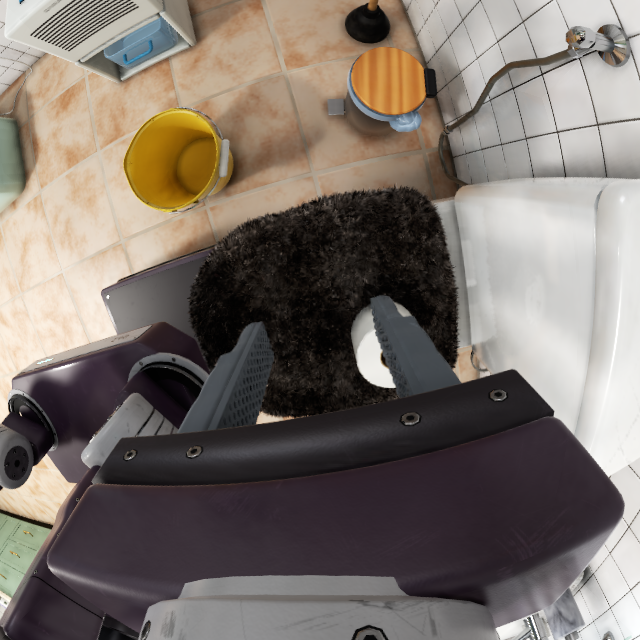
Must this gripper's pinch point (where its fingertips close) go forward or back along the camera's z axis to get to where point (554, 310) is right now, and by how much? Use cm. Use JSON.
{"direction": "forward", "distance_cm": 11.3}

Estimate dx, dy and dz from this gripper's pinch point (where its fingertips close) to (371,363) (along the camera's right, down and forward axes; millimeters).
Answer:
(74, 58, 280)

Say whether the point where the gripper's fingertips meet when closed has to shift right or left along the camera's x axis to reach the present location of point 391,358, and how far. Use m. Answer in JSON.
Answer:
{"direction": "right", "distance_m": 0.028}

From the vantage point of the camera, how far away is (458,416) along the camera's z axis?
62mm

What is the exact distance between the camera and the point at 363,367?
1.534ft

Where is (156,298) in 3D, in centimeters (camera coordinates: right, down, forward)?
(-41.2, -5.4, 75.6)

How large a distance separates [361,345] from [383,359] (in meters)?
0.058

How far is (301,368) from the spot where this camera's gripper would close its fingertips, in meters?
0.393

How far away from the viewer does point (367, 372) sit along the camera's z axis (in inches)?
18.53

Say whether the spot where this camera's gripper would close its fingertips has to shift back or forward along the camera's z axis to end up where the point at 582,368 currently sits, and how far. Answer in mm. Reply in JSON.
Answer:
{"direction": "forward", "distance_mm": 73}

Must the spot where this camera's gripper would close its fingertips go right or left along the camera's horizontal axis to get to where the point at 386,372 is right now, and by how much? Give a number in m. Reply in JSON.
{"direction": "right", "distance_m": 0.097}

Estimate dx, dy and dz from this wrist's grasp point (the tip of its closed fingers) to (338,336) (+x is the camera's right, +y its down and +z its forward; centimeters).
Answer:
(3.1, 2.3, 36.4)

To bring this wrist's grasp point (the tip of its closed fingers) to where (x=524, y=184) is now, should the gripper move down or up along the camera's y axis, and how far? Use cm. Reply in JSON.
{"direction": "up", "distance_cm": 17.0}

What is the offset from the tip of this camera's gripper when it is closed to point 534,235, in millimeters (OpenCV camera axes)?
(240, -100, 119)

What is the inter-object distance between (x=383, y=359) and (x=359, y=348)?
5.6cm

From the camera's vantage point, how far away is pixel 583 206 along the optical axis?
211mm

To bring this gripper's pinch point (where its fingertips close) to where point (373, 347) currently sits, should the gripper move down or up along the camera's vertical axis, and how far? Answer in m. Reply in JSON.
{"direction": "down", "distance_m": 0.034}

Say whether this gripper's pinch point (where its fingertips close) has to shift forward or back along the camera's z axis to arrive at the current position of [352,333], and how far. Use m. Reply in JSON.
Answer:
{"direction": "forward", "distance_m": 0.342}

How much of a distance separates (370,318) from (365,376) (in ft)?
0.281

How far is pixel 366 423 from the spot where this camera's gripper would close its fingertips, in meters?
0.119
